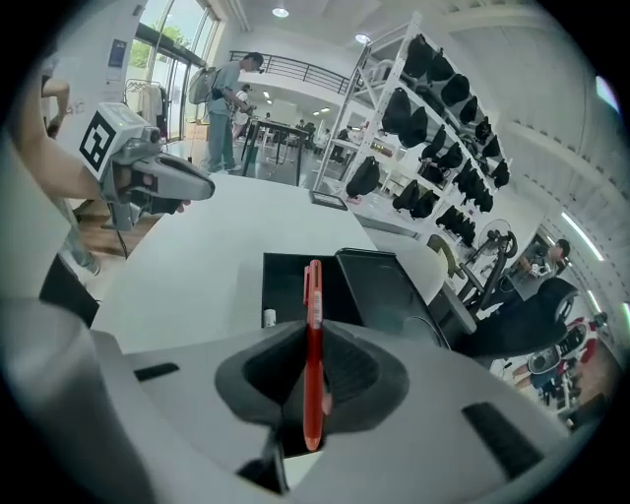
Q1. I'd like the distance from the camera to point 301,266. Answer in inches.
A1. Approximately 9.8 inches.

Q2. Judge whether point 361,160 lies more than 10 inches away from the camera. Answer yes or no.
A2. Yes.

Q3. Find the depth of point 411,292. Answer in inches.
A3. Approximately 8.9 inches.

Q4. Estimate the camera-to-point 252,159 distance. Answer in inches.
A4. Approximately 87.2 inches.

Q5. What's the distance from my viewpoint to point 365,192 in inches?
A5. Approximately 30.7 inches.

